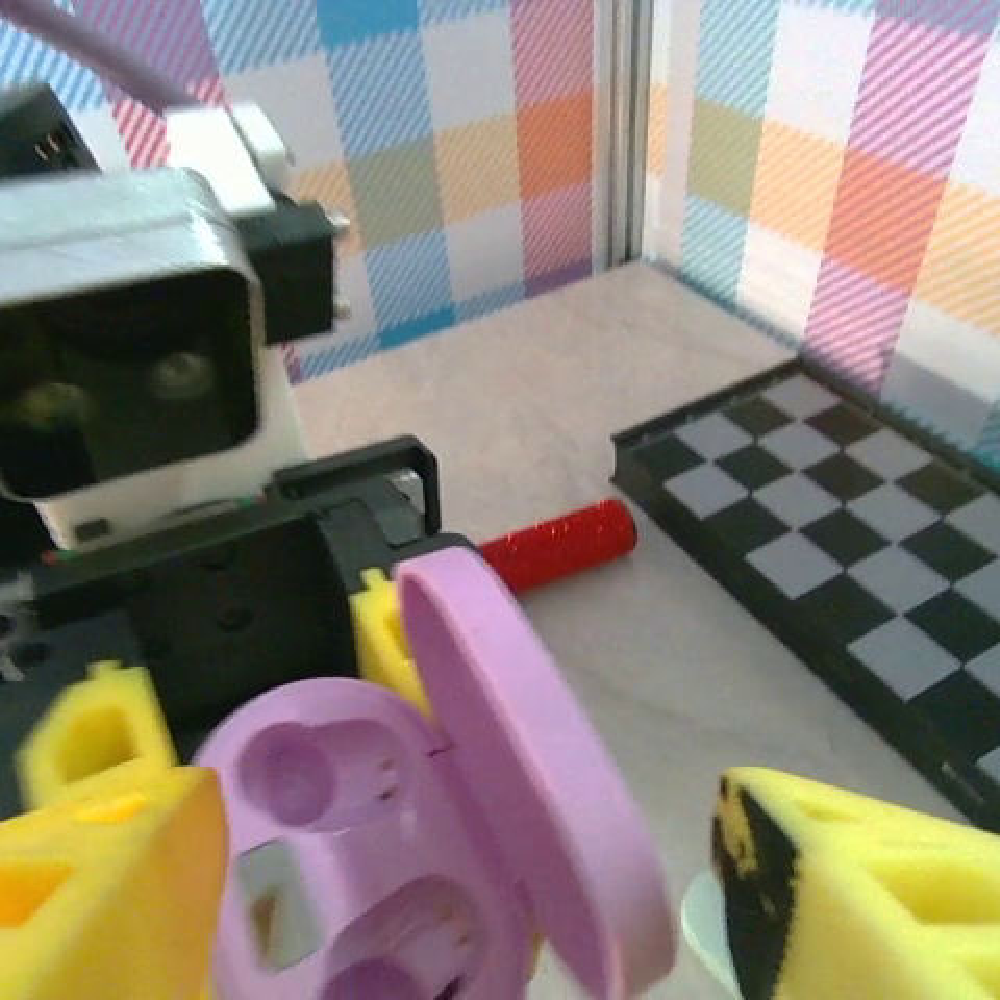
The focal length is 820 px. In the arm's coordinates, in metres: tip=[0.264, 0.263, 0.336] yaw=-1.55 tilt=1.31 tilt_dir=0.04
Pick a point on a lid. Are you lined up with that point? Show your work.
Lid: at (553, 796)
Going straight down, the gripper lands at: (480, 893)
Error right in the image ≈ 0.009 m
Error up in the image ≈ -0.005 m (as if seen from straight overhead; perspective puts the point's pixel above the landing spot)
Image right, in the arm's axes = (cos(yaw), sin(yaw)) = (cos(-1.55), sin(-1.55)) = (0.021, -1.000)
Image up, in the arm's axes = (-sin(yaw), cos(yaw)) = (1.000, 0.021)
Move = error right × image right + error up × image up = 0.009 × (0.021, -1.000) + (-0.005) × (1.000, 0.021) = (-0.005, -0.009) m
Goal = tip + move = (0.264, 0.263) + (-0.005, -0.009) = (0.259, 0.254) m
Distance to move = √((-0.005)² + (-0.009)²) = 0.010 m
Lined up (within 0.02 m)? 0.010 < 0.02, so yes
